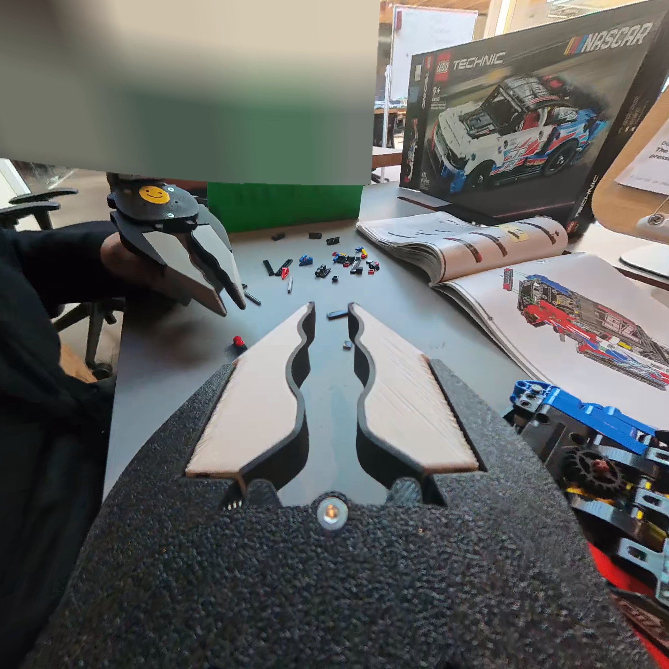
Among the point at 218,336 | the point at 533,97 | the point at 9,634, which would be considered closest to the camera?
the point at 9,634

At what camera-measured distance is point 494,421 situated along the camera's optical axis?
0.246 feet

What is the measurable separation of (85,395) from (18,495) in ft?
0.395

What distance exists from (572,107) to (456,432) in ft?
1.858

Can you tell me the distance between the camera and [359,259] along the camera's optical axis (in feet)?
1.378

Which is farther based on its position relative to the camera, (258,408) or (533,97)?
(533,97)

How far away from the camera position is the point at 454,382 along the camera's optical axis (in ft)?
0.286

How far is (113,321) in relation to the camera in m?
1.384

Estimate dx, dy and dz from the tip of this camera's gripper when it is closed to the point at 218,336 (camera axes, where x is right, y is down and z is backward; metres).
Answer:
(-0.121, 0.016, -0.141)

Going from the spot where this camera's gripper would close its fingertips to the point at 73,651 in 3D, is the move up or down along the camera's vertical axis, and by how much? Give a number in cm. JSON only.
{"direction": "down", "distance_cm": 5.6}

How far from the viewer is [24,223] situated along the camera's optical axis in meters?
1.830

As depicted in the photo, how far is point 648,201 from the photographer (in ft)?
1.049

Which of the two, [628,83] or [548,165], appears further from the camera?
[548,165]

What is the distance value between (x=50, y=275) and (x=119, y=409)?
0.224 metres

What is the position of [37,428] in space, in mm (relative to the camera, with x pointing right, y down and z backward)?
(-215, 68, -203)

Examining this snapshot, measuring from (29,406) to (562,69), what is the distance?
0.716 m

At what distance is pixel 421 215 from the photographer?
22.43 inches

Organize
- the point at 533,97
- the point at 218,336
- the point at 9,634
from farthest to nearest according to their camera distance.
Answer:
the point at 533,97, the point at 218,336, the point at 9,634

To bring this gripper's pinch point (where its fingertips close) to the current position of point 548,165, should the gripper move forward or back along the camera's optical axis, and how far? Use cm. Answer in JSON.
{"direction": "forward", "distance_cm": 29.3}

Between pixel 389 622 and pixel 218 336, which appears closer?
pixel 389 622

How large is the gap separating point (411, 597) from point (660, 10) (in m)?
0.583

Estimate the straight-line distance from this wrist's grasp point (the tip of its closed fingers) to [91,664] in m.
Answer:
0.133

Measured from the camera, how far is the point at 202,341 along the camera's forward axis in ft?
0.946

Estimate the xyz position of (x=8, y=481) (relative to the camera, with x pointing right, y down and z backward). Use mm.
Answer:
(-199, 90, -172)

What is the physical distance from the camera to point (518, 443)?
6.9 cm

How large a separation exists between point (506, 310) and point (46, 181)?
5896mm

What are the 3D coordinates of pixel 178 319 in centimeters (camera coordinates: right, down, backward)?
(-17.7, -1.7, -31.9)
